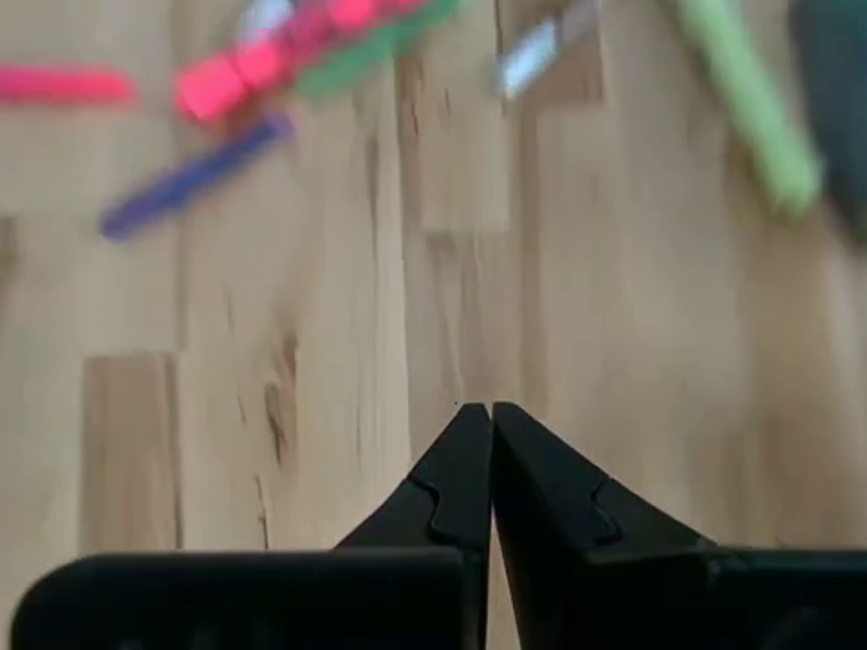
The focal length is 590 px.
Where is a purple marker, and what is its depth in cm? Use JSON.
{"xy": [165, 197], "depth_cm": 24.1}
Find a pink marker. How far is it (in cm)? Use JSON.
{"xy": [20, 83], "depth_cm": 24.8}
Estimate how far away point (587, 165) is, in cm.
23.8
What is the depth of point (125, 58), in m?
0.255
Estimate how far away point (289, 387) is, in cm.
23.0
